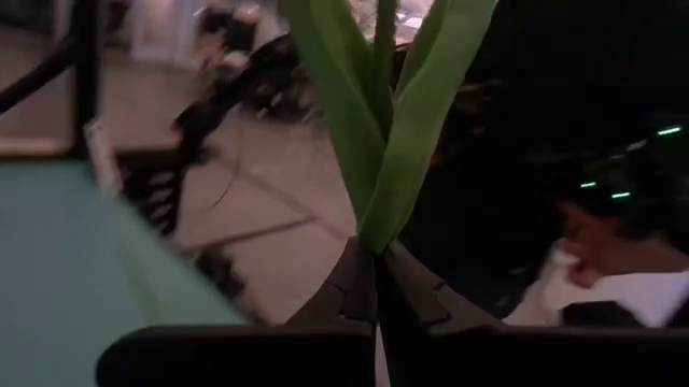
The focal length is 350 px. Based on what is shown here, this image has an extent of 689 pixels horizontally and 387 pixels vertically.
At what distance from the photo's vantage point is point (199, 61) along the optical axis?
484.9cm

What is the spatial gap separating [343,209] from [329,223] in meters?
0.395

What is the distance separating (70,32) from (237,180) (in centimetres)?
261.9

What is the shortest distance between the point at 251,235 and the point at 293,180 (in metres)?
1.329

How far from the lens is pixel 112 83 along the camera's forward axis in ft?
14.274

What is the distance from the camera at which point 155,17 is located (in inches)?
185.18

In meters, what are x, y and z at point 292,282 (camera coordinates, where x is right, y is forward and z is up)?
(-0.315, 2.017, -0.494)

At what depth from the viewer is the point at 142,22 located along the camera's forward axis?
470.8 centimetres

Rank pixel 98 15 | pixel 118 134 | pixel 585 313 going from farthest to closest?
pixel 118 134 → pixel 98 15 → pixel 585 313

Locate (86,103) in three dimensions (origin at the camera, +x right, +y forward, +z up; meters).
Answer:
(-0.497, 0.659, 0.178)

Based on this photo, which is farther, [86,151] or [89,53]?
[86,151]

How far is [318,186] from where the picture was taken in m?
3.654

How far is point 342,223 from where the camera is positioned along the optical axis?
9.840 ft

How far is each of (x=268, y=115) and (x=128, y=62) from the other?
80.02 inches

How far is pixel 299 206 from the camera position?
305.0 centimetres

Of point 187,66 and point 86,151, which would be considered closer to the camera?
point 86,151

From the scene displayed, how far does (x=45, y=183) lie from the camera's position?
599mm

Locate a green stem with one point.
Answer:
(379,141)
